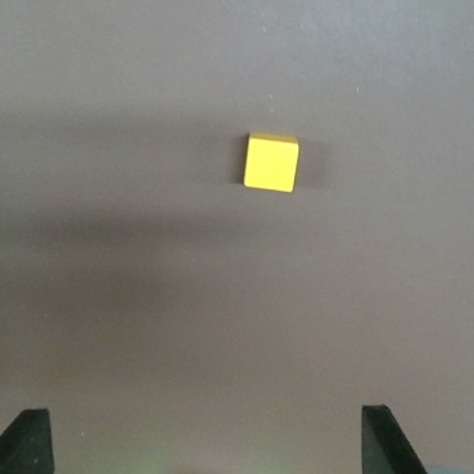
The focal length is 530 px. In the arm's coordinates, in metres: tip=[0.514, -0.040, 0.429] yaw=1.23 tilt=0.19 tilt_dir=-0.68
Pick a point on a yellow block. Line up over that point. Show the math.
Yellow block: at (273, 154)
Where the gripper would land: (250, 172)
Gap right in the image ~ 0.023 m
Gap up in the image ~ 0.018 m
Image right, in the arm's axes = (cos(yaw), sin(yaw)) = (cos(1.23), sin(1.23)) = (0.334, 0.942)
Image up, in the arm's axes = (-sin(yaw), cos(yaw)) = (-0.942, 0.334)
Move = gap right * image right + gap up * image up = 0.023 * (0.334, 0.942) + 0.018 * (-0.942, 0.334) = (-0.009, 0.028) m
Target = tip + move = (0.514, -0.040) + (-0.009, 0.028) = (0.505, -0.012) m
Length of the move = sqrt((-0.009)**2 + 0.028**2) = 0.029 m
Lined up before the move (within 0.02 m)? 0.029 >= 0.02, so no
